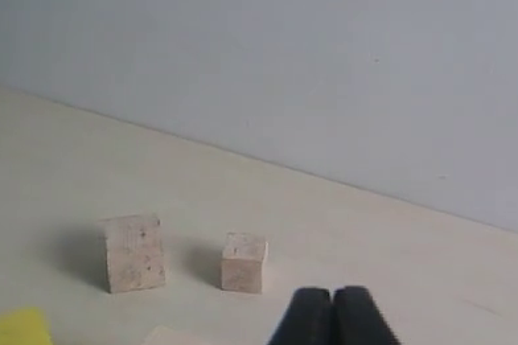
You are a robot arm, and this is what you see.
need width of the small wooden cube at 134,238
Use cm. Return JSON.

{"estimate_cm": 4.8}

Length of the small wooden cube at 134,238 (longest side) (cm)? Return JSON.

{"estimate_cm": 6.8}

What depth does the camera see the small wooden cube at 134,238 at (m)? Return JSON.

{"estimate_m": 0.600}

